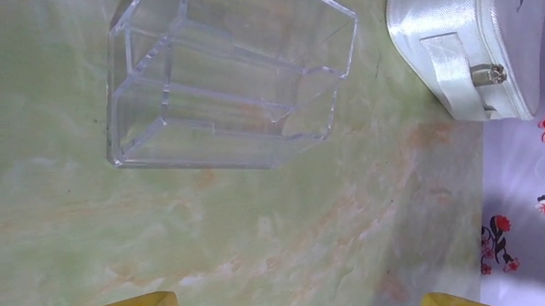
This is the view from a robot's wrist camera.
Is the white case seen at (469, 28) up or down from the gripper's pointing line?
Move the gripper up.
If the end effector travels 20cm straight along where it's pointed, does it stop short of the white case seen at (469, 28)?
Yes.
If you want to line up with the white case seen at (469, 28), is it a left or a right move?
Right for the white case seen at (469, 28).
